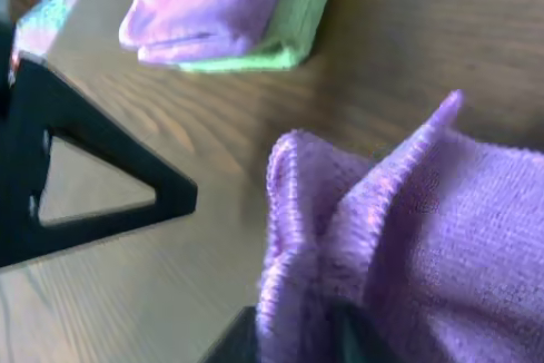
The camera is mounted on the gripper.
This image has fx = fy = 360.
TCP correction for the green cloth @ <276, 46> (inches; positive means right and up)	[-0.5, 2.5]
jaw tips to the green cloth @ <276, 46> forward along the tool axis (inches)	7.0
